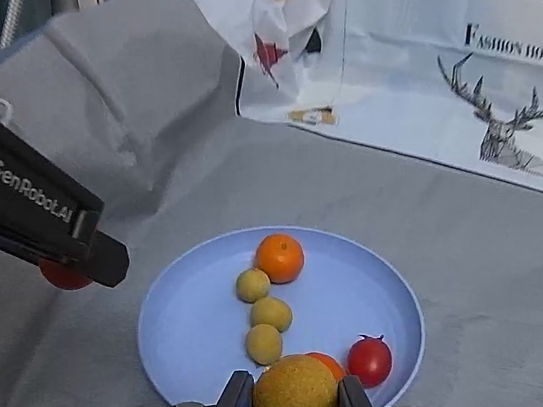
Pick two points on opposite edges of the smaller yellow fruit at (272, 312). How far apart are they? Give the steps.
True size ≈ 2.9 cm
Edges: (251, 308), (291, 317)
Size in pixels = √((291 - 251)² + (317 - 308)²) = 41 px
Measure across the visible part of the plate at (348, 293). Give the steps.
True size ≈ 19.6 cm
Edges: (140, 313), (423, 318)
Size in pixels = √((423 - 140)² + (318 - 313)²) = 283 px
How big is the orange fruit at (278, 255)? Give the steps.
True size ≈ 3.9 cm
Edges: (261, 240), (298, 274)
Size in pixels = √((298 - 261)² + (274 - 240)²) = 50 px
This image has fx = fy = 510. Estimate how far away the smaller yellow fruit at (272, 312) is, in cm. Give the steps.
Depth = focal length × true size / size in pixels = 510 × 2.9 / 41 = 36.1 cm
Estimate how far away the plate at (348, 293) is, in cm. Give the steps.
Depth = focal length × true size / size in pixels = 510 × 19.6 / 283 = 35.3 cm
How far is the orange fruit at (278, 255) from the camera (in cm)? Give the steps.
Depth = focal length × true size / size in pixels = 510 × 3.9 / 50 = 39.8 cm
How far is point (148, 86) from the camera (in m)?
0.424
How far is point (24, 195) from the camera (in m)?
0.115
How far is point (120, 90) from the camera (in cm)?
39.9
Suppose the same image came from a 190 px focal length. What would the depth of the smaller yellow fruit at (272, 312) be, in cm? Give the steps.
Depth = focal length × true size / size in pixels = 190 × 2.9 / 41 = 13.4 cm
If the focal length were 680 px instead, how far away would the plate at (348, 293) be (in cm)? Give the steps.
Depth = focal length × true size / size in pixels = 680 × 19.6 / 283 = 47.1 cm
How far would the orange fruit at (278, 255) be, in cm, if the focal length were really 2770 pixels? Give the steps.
Depth = focal length × true size / size in pixels = 2770 × 3.9 / 50 = 216.1 cm
